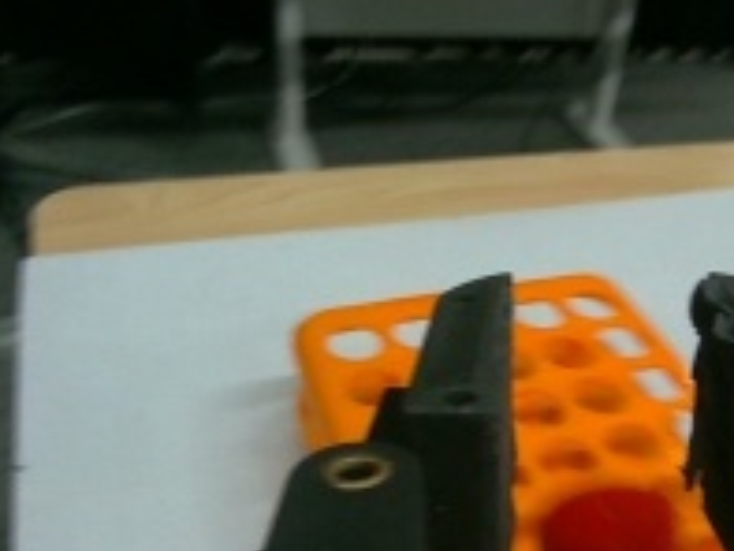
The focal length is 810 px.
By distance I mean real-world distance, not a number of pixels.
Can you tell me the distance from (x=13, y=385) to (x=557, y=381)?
3.745 feet

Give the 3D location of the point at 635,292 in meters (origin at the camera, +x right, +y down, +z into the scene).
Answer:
(0.131, 0.008, 0.382)

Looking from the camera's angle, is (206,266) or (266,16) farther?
(266,16)

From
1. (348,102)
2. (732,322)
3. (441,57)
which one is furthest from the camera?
(441,57)

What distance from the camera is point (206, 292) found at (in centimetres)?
37.0

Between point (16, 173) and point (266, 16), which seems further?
point (266, 16)

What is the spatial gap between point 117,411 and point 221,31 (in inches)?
78.17

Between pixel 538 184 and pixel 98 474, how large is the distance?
1.054 ft

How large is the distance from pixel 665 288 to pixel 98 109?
5.766 ft

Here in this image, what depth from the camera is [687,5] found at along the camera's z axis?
2.360 metres

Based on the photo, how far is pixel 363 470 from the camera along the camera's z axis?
72 mm

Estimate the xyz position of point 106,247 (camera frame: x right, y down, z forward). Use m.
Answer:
(-0.123, -0.013, 0.428)

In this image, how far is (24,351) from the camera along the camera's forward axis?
1.104 ft

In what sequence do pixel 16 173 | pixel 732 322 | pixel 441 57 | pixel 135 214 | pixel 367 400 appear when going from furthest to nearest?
pixel 441 57, pixel 16 173, pixel 135 214, pixel 367 400, pixel 732 322

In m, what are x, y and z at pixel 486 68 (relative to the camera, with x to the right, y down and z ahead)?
(0.343, -0.587, 2.311)

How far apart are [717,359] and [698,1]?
8.558 ft

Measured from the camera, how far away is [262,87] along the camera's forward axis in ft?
6.884

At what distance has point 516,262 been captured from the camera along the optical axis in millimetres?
398

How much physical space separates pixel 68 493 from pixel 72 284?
11.5cm

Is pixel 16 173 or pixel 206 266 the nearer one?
pixel 206 266

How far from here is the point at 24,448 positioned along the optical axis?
29.6 centimetres

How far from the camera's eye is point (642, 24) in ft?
7.744

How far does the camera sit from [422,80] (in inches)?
87.13
